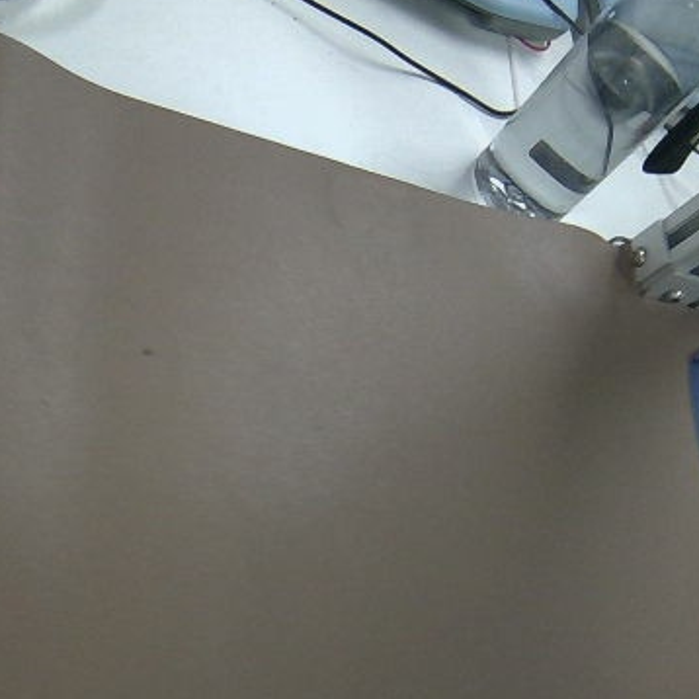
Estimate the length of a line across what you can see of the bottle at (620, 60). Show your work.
True size: about 6.3 cm
Edge pixels: (591, 29), (669, 112)
Size in the image = sqrt((669 - 591)^2 + (112 - 29)^2) = 114 px
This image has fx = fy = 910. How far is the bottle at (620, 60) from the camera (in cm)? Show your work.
Depth = focal length * true size / size in the image = 910 * 6.3 / 114 = 50.3 cm
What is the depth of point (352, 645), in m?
0.323
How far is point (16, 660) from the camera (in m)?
0.276
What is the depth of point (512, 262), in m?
0.432
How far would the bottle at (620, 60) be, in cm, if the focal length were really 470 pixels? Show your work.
Depth = focal length * true size / size in the image = 470 * 6.3 / 114 = 26.0 cm
